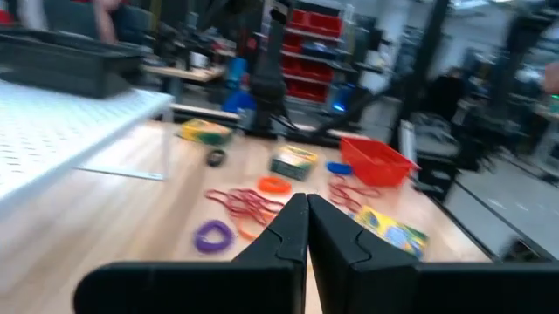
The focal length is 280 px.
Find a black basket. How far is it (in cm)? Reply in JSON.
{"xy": [63, 62], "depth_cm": 31.2}
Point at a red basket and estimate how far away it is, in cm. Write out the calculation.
Location: (381, 166)
Endpoints: (341, 139), (401, 182)
Size in the image = √((401 - 341)² + (182 - 139)²) = 74 px
Physical size ≈ 16.2 cm
Depth = focal length × physical size / size in the image = 280 × 16.2 / 74 = 61.3 cm
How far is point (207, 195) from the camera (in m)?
0.439
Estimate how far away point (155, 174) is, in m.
0.467
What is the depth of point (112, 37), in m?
2.109
